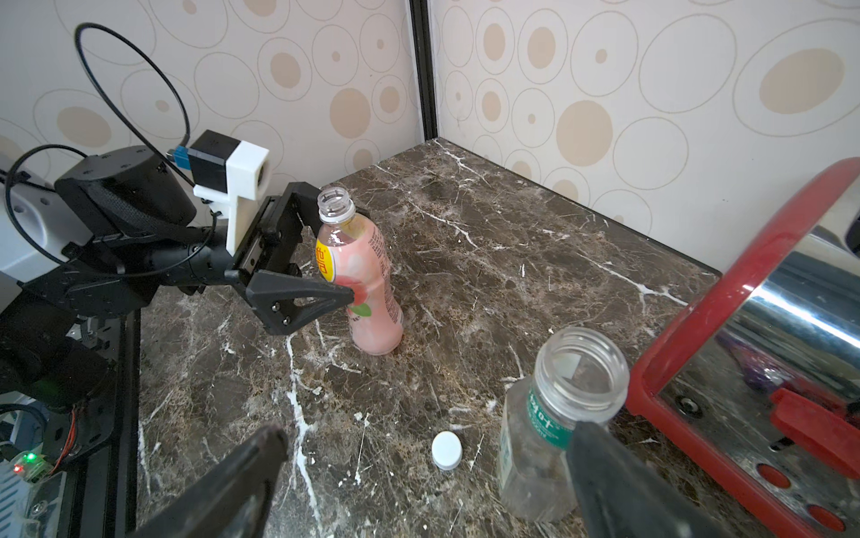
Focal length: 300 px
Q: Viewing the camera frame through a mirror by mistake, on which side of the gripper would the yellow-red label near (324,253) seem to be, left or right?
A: right
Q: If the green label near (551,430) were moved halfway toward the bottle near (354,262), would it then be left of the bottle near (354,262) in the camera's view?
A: no
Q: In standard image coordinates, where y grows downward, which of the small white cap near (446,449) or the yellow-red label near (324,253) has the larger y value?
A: the small white cap
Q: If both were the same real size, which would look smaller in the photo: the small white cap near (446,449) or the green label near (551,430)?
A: the small white cap
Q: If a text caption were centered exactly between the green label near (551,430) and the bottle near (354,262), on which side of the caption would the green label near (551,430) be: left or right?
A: right
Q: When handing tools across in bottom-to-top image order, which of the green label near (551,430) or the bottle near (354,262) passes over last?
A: the bottle
